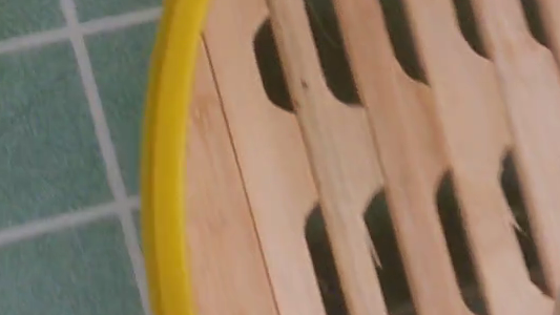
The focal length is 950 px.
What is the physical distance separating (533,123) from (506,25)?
0.02m

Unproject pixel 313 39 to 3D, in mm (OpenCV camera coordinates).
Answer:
(7, -25, 197)

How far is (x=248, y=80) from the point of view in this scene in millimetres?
192

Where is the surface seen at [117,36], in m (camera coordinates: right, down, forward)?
(-0.037, -0.028, 0.220)

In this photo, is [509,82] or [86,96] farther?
[86,96]

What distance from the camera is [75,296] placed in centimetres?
21.8

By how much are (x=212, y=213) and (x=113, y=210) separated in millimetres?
40

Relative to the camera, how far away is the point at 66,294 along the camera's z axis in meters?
0.22

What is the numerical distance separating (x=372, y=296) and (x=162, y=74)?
0.222 feet

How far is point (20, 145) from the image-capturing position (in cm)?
21.8

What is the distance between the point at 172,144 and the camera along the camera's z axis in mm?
160

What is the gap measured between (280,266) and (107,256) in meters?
0.05

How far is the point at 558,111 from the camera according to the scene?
200 millimetres

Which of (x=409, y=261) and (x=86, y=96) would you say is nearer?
(x=409, y=261)

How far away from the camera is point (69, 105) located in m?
0.22

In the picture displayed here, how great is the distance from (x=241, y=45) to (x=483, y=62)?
5.2cm

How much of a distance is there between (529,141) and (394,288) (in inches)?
1.67

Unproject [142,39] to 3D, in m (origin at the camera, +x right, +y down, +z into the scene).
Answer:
(-0.032, -0.027, 0.221)

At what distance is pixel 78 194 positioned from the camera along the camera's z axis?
0.717 feet

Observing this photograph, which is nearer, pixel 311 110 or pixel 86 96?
pixel 311 110

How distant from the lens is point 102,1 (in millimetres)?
221
